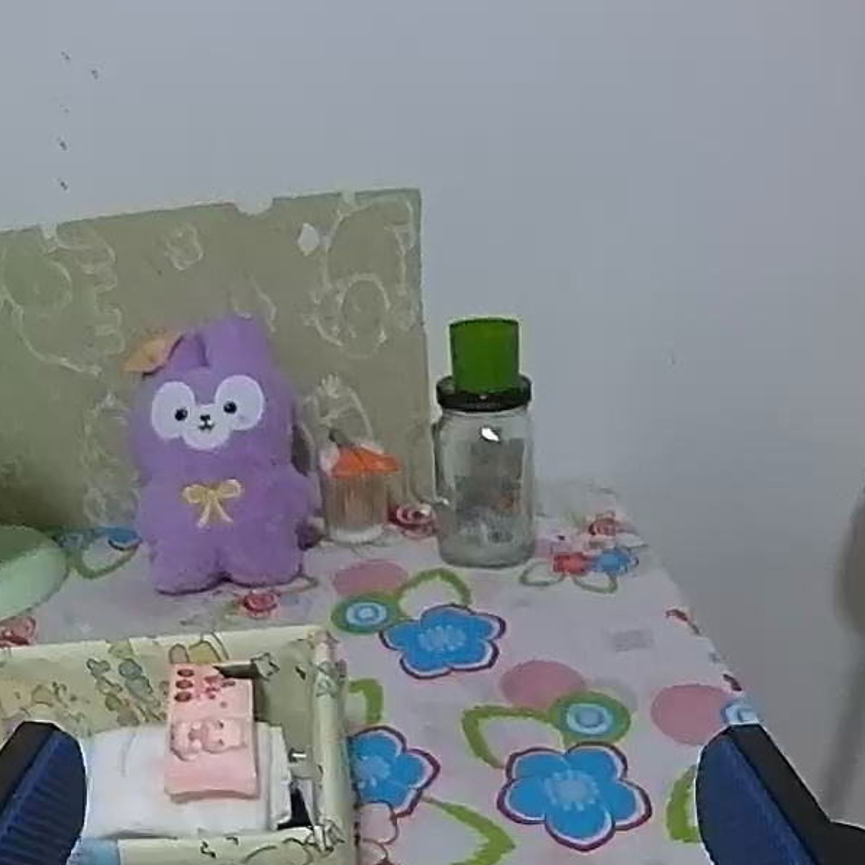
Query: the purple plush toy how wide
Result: 128 millimeters
